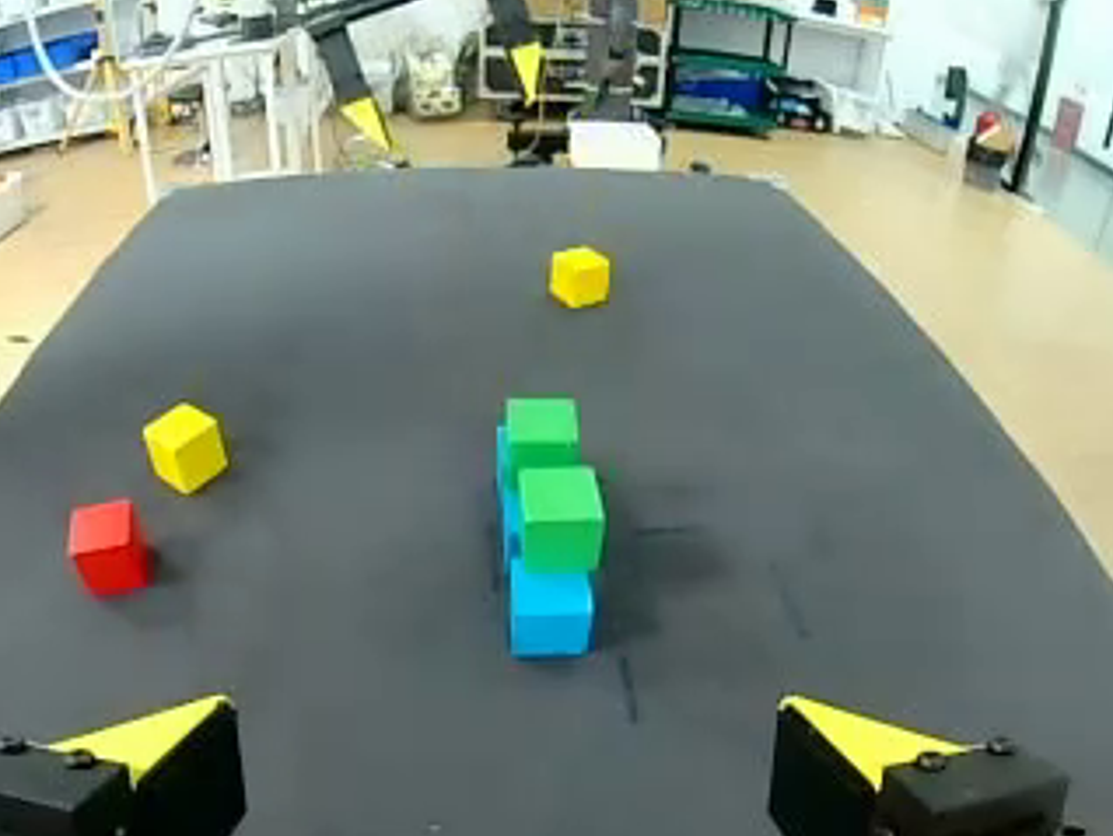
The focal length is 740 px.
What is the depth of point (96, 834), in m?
0.060
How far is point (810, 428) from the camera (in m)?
0.419
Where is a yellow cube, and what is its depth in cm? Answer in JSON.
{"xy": [180, 438], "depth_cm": 34.5}
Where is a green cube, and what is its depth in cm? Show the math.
Pixel: (561, 508)
Opposite edges: (561, 466), (561, 571)
Span in the image = 571 − 466 = 105 px
Real span ≈ 4.1 cm
Depth = focal length × real span / span in the image = 740 × 4.1 / 105 = 28.9 cm
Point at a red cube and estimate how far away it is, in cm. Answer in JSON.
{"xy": [110, 561], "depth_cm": 29.0}
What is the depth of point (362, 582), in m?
0.319
